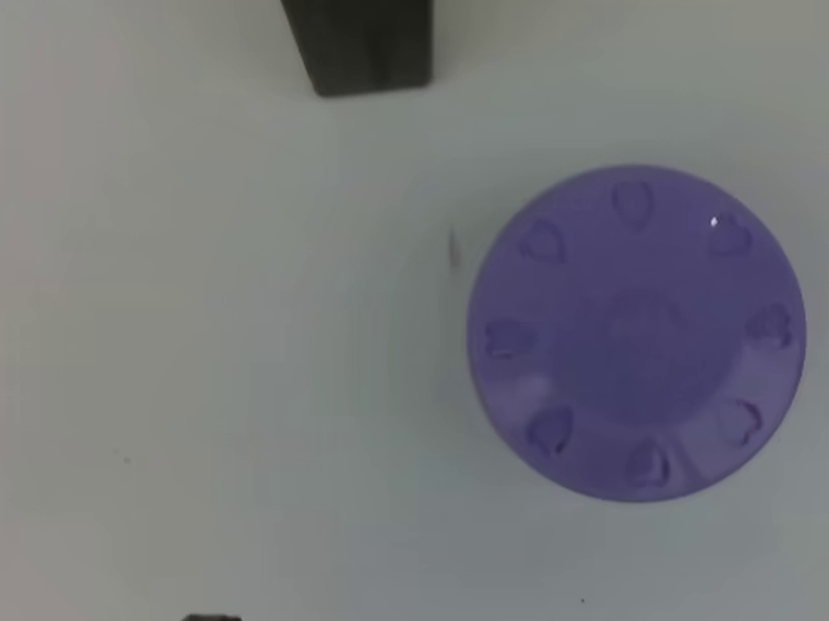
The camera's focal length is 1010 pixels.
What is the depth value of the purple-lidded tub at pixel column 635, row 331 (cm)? It's roughly 22.2cm from the lens.
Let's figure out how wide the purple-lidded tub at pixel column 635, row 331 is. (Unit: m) Best guess: 0.075m.
